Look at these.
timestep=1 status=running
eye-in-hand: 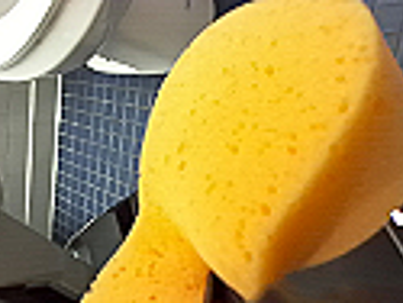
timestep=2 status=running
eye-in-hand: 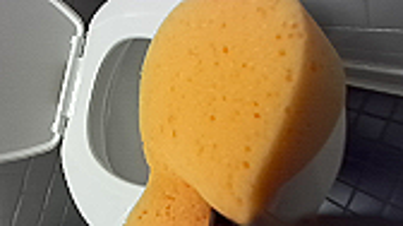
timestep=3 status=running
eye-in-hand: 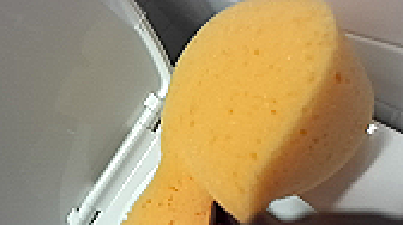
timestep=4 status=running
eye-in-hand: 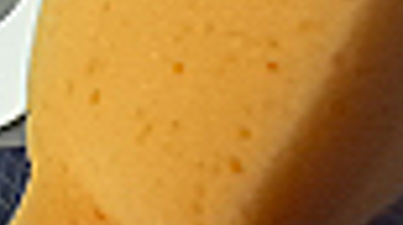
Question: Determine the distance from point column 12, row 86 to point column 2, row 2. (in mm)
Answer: Approx. 336 mm.

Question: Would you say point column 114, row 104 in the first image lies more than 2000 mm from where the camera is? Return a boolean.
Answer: False

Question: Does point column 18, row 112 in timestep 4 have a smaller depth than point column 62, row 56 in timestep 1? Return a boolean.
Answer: True

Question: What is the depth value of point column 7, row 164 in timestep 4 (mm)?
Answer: Approx. 923 mm.

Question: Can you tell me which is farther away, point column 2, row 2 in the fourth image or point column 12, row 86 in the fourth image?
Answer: Point column 2, row 2 in the fourth image.

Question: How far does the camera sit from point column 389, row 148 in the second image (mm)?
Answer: Approx. 405 mm.

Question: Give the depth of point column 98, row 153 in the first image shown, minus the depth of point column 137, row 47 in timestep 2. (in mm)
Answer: 578 mm.

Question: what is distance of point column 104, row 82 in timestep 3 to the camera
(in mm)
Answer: Approx. 253 mm.

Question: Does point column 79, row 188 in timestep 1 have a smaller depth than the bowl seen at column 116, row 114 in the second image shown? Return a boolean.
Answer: False

